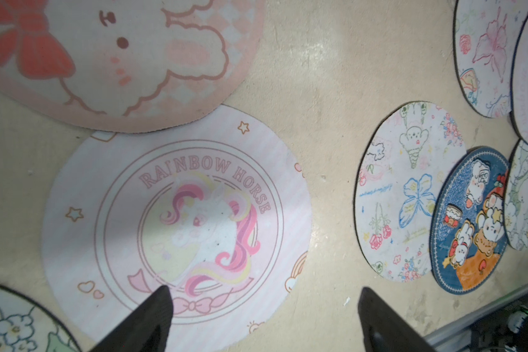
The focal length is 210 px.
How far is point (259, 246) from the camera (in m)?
0.167
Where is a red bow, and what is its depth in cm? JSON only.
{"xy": [43, 61], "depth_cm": 11.0}
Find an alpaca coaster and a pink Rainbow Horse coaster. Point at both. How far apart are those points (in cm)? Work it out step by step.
Alpaca coaster: at (469, 241), depth ~ 26.6 cm
Pink Rainbow Horse coaster: at (182, 208), depth ~ 14.4 cm
Difference across the image ~ 31.9 cm
Depth difference = 26.6 - 14.4 = 12.2 cm
Distance = sqrt(difference across the image**2 + depth difference**2) = sqrt(31.9**2 + 12.2**2) = 34.2 cm
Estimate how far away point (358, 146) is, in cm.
19.1
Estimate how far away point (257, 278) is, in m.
0.170
